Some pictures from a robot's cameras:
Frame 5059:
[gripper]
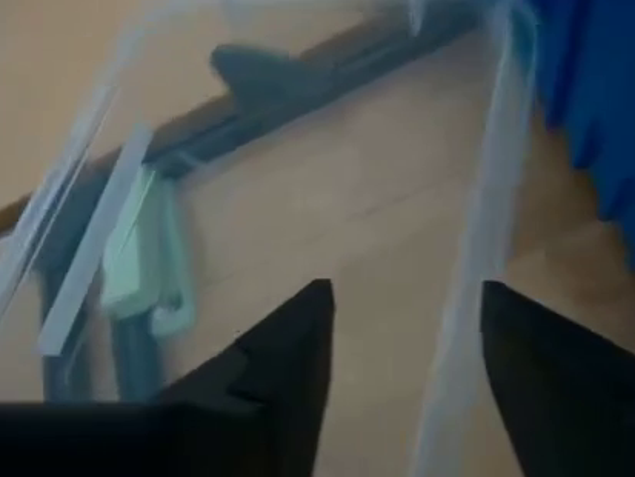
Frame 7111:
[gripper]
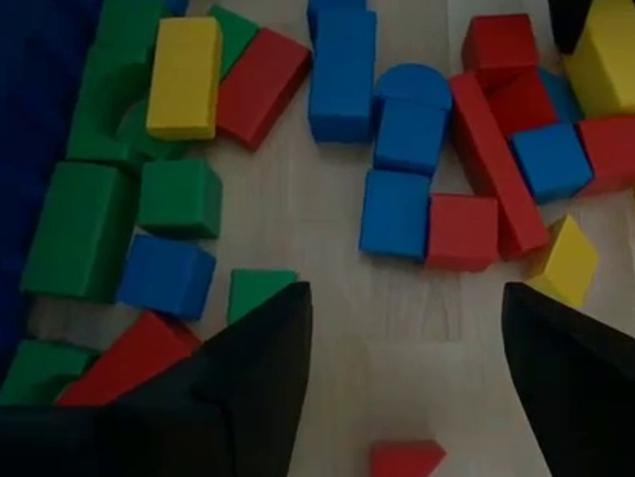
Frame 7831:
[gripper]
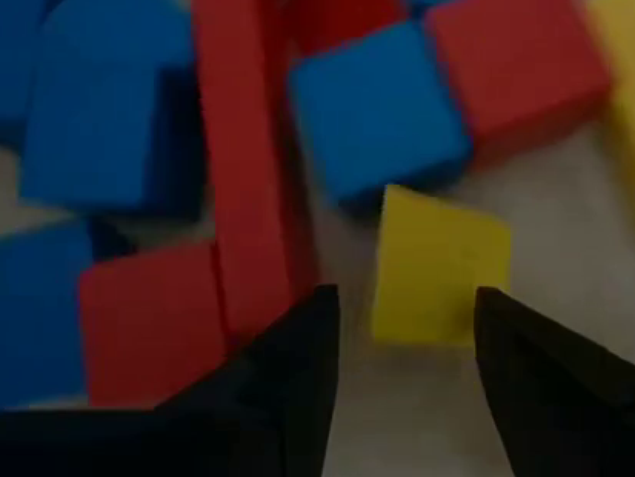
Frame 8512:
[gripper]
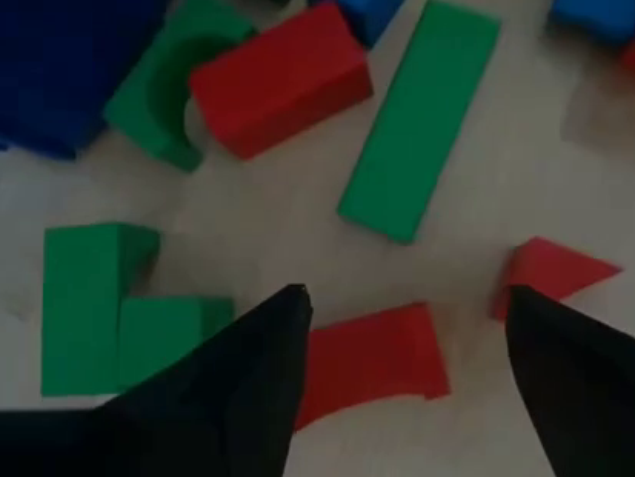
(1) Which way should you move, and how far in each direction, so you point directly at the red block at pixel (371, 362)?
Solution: To center the red block at pixel (371, 362) on the tool axis, the gripper moves 0.009 metres to the left and 0.046 metres down.
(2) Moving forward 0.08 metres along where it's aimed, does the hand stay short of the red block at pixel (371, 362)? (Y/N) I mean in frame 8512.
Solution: N
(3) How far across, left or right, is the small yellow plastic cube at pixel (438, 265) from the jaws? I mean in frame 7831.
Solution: The sideways correction needed to align the end effector with the small yellow plastic cube at pixel (438, 265) is 0.005 metres to the right.
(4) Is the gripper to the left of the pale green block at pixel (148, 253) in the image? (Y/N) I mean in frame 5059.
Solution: N
